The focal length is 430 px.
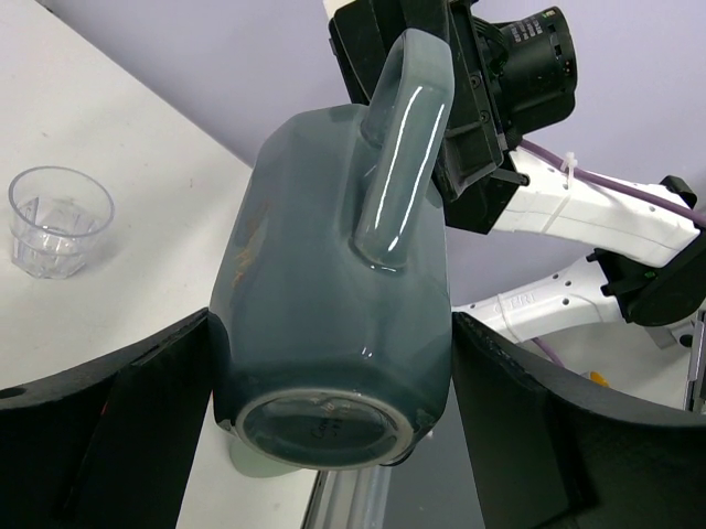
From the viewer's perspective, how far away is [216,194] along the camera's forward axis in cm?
65.6

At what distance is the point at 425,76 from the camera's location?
0.358 ft

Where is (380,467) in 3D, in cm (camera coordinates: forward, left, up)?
(55.7, -3.7, -26.0)

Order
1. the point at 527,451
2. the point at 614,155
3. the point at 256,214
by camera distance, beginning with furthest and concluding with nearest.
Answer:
the point at 614,155 > the point at 256,214 > the point at 527,451

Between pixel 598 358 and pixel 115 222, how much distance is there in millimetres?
856

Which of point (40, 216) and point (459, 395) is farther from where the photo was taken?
point (40, 216)

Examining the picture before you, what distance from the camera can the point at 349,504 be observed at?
0.504 m

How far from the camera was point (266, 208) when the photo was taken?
0.129 meters

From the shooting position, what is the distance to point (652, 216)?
0.368 meters

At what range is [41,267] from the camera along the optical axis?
424mm

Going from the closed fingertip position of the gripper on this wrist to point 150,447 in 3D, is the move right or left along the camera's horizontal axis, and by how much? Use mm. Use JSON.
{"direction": "left", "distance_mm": 39}

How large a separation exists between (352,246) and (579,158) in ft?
2.218

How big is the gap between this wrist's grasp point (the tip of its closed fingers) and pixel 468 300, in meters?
0.770

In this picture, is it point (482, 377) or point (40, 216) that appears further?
point (40, 216)

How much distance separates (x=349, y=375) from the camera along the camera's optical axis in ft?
0.332

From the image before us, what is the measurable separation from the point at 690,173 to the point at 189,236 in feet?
2.420

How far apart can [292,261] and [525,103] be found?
0.243 m

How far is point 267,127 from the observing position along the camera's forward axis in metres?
0.738

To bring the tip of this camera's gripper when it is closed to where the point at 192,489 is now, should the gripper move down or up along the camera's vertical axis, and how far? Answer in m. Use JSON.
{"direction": "down", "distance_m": 0.197}

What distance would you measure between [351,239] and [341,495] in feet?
1.569

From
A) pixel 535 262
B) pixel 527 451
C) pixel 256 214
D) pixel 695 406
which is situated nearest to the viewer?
pixel 527 451

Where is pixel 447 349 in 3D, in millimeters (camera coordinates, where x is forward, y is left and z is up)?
(122, -27, -23)

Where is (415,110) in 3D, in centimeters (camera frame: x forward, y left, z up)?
(10.9, -1.6, 4.0)

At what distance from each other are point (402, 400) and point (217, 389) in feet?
0.161

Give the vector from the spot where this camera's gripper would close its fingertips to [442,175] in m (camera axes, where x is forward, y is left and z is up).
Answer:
(0.015, -0.041, 0.053)

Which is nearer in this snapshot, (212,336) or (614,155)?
(212,336)

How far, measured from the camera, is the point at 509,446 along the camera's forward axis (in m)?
0.092
